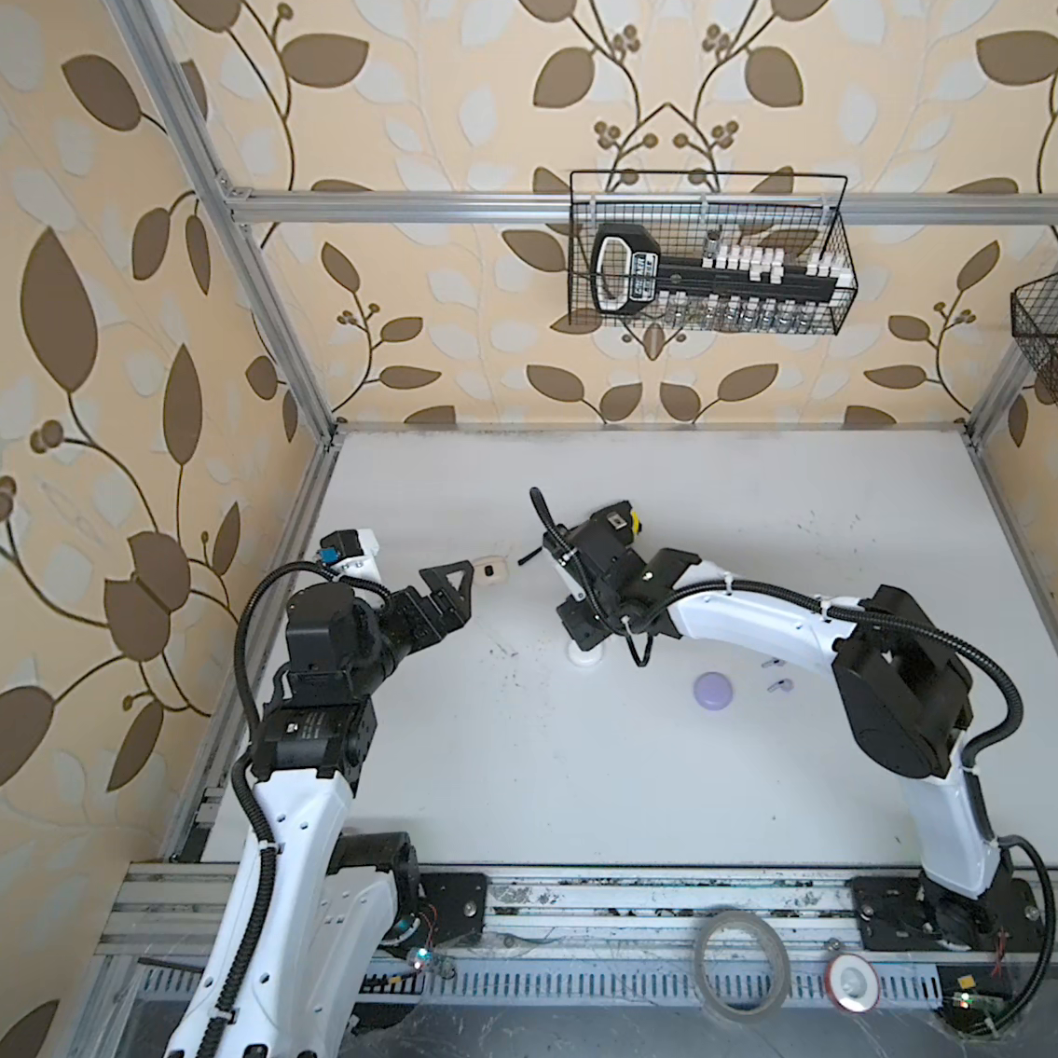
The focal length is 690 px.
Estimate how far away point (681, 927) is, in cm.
74.5
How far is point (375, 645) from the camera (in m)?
0.612
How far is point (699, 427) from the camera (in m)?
1.259
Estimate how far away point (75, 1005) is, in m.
0.703
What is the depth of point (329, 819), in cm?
49.8
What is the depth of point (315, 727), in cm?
54.7
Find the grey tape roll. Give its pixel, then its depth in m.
(748, 919), 0.712 m
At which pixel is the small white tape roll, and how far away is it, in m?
(849, 978), 0.709 m
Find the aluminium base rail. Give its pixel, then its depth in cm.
(540, 915), 76.4 cm
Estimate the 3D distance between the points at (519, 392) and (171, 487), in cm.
54.9
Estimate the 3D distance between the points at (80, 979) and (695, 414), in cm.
109.9
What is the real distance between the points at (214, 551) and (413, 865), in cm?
52.3
